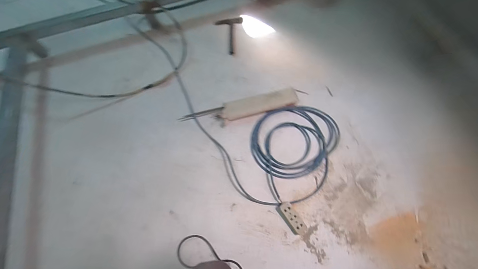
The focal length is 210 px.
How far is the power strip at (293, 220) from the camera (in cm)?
75.5
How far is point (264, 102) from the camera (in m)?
0.902
